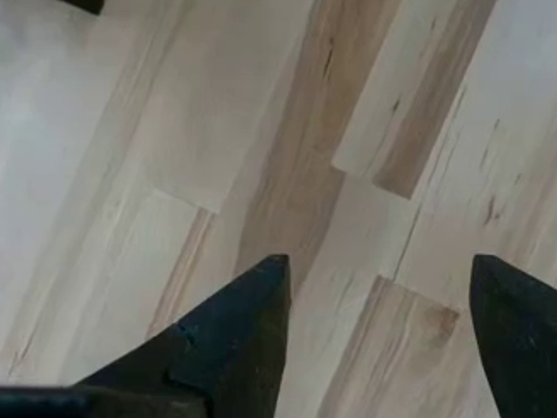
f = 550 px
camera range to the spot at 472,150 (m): 0.26
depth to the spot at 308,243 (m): 0.28
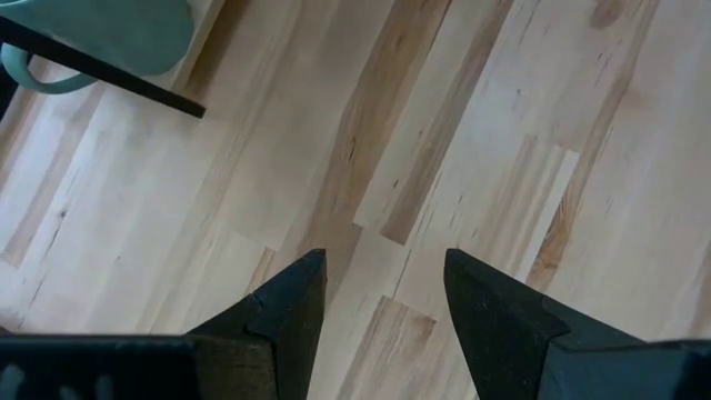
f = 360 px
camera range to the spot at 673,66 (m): 0.25
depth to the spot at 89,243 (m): 0.32
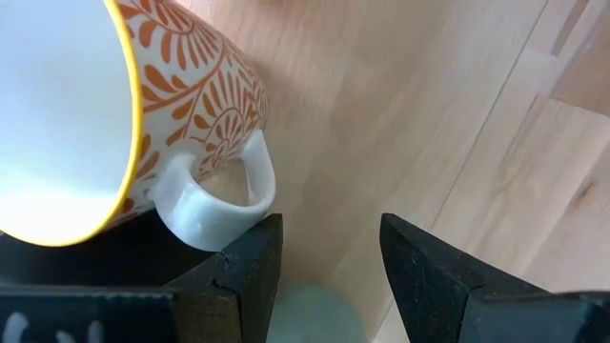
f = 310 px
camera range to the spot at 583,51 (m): 0.17
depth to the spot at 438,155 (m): 0.15
